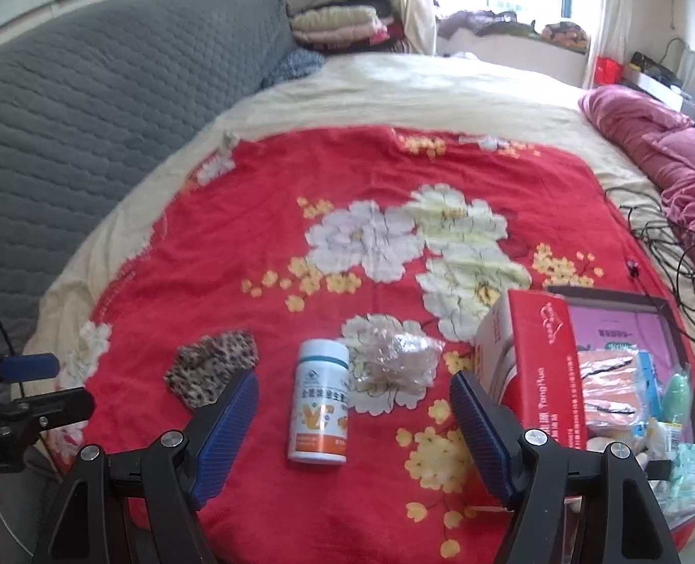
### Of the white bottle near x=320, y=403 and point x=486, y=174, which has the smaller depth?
The white bottle near x=320, y=403

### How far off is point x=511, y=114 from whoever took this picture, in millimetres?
Approximately 737 mm

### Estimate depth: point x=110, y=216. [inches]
Approximately 22.0 in

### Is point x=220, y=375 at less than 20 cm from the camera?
No

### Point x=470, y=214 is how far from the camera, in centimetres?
Approximately 43.3 cm

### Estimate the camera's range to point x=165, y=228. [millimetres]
Approximately 497 mm

